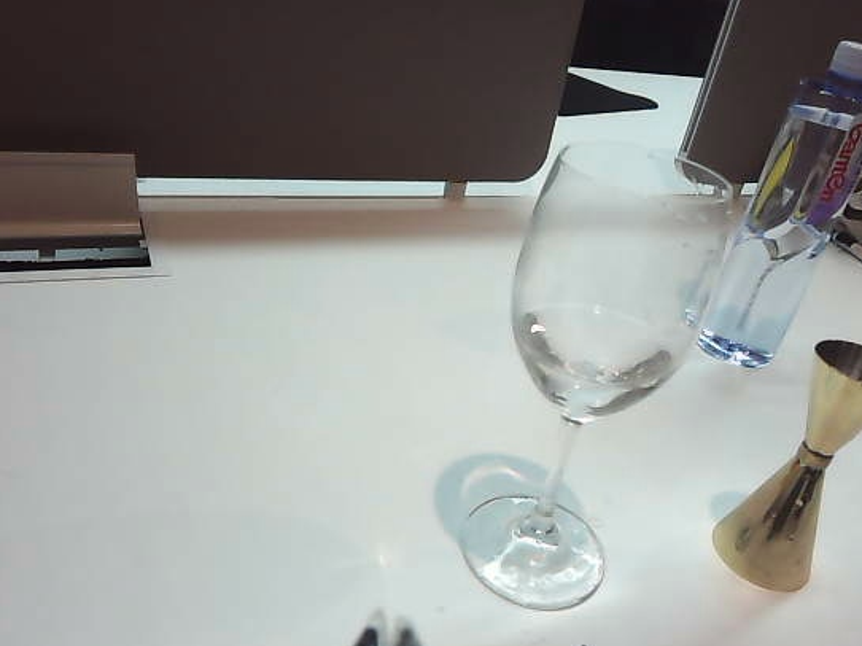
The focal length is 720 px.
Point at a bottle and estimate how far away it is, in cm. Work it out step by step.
Location: (834, 121)
Edge pixels: (759, 184), (831, 219)
Apparent size = √((831 - 759)² + (219 - 184)²) = 80 px
True size ≈ 5.3 cm
Distance = focal length × true size / apparent size = 720 × 5.3 / 80 = 47.7 cm
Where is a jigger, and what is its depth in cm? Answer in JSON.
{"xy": [764, 540], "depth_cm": 37.3}
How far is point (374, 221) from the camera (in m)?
0.693
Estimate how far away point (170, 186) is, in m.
0.673
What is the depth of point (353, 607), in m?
0.326
